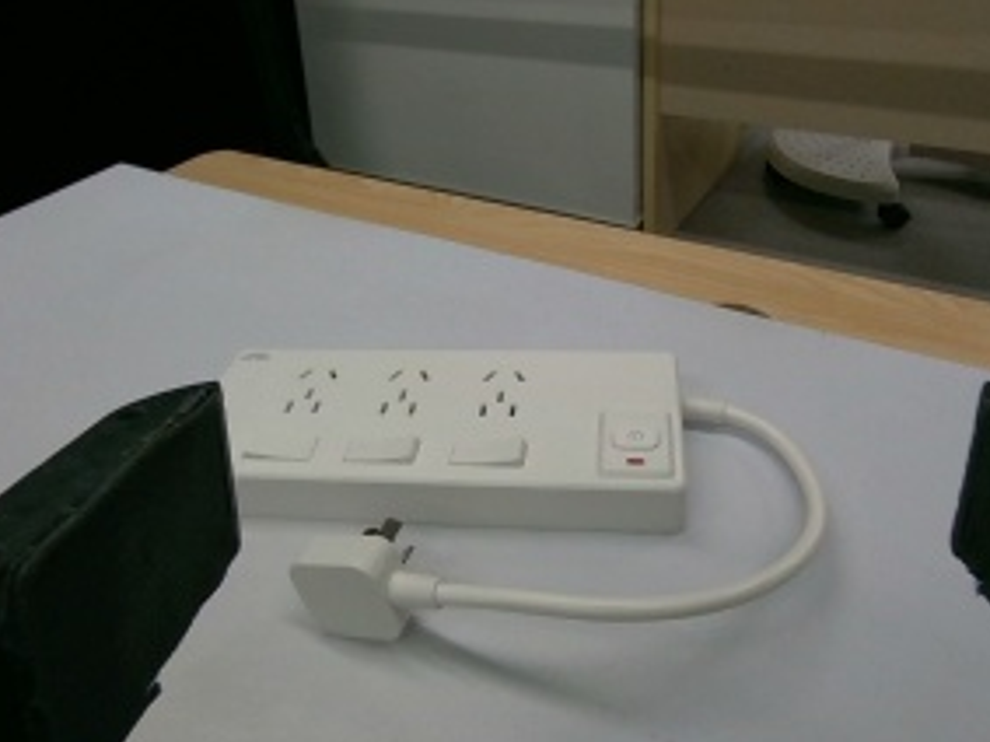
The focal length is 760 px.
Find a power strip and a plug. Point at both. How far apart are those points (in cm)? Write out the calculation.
Power strip: at (526, 439), depth ≈ 30.8 cm
Plug: at (348, 568), depth ≈ 24.6 cm
Gap across the image ≈ 6.8 cm
Depth gap = 30.8 - 24.6 = 6.2 cm
Distance = √(gap across the image² + depth gap²) = √(6.8² + 6.2²) = 9.2 cm
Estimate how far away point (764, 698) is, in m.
0.239
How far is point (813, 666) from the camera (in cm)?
24.6
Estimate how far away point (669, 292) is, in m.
0.473
